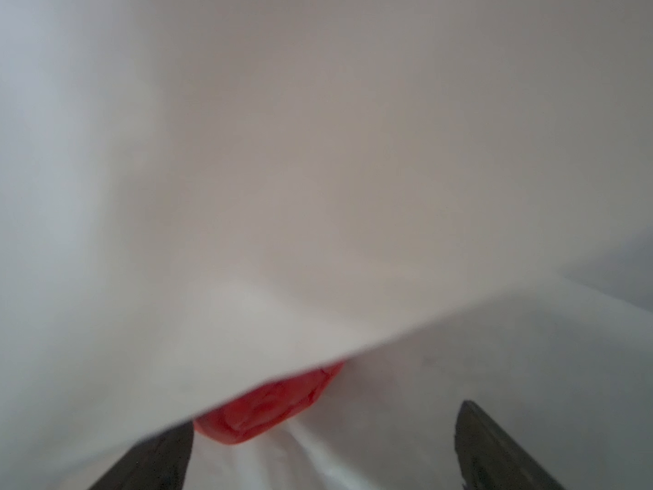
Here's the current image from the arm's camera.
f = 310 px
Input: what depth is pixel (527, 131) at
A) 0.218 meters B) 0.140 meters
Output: B)
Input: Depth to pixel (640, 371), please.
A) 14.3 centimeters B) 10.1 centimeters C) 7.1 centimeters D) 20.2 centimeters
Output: B)
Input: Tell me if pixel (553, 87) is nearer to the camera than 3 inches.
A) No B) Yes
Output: A)
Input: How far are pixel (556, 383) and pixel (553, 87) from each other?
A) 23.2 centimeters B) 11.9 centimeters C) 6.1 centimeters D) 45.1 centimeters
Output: B)
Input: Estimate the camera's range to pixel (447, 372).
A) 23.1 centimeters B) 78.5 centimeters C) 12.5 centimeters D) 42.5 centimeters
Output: C)
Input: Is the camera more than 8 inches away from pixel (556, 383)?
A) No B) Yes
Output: A)
